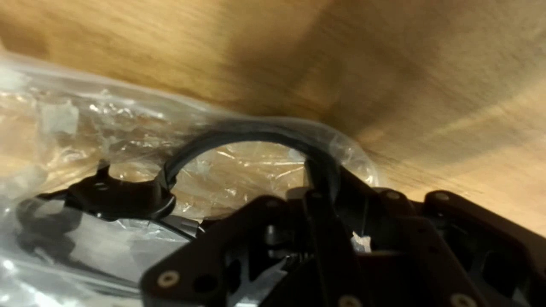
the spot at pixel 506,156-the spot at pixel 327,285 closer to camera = spot at pixel 327,285
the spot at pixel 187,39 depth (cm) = 10.0
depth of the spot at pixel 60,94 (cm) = 12.6
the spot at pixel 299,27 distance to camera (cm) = 9.1
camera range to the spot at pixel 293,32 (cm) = 9.3
